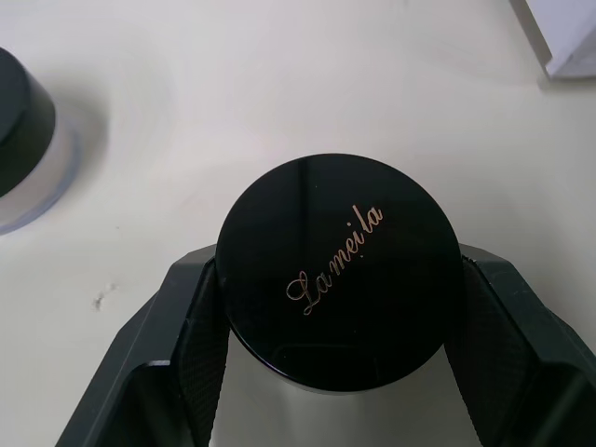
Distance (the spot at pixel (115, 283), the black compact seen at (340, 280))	75 mm
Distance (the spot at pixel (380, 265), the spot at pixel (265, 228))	25 mm
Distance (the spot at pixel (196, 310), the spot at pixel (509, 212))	104 mm
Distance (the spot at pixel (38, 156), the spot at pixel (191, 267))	76 mm
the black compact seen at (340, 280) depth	74 mm
